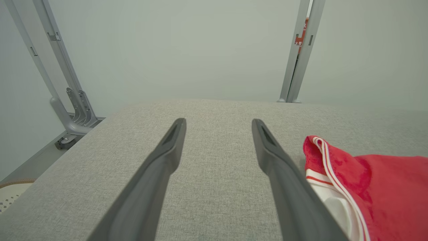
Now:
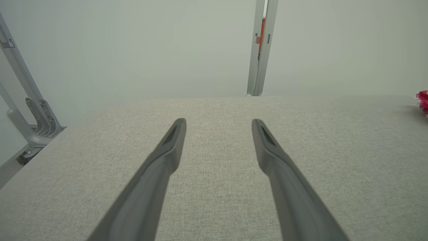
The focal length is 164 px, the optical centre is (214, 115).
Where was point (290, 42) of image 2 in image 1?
[334, 45]
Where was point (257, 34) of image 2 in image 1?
[298, 35]
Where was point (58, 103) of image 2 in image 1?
[94, 94]
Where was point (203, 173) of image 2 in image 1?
[241, 190]
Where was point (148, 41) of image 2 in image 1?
[183, 39]
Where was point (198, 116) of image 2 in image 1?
[233, 122]
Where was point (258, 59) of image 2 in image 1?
[296, 61]
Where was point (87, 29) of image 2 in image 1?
[126, 25]
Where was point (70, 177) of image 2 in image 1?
[104, 175]
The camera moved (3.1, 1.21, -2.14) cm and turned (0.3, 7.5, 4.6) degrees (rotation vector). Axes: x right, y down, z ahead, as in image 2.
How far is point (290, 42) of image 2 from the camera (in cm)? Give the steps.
Match in image 1: (334, 45)
Lens distortion: small
With the camera's turn undone = (334, 45) rotated by (-0.3, -7.5, -4.6) degrees = (298, 44)
Disparity in x = 298 - 290 = 8 px, too small to triangulate
Estimated depth ≈ 66.4 cm
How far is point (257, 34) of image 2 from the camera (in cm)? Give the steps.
Match in image 1: (298, 35)
Lens distortion: small
With the camera's turn undone = (298, 35) rotated by (-0.3, -7.5, -4.6) degrees = (266, 35)
Disparity in x = 266 - 257 = 9 px, too small to triangulate
Estimated depth ≈ 64.7 cm
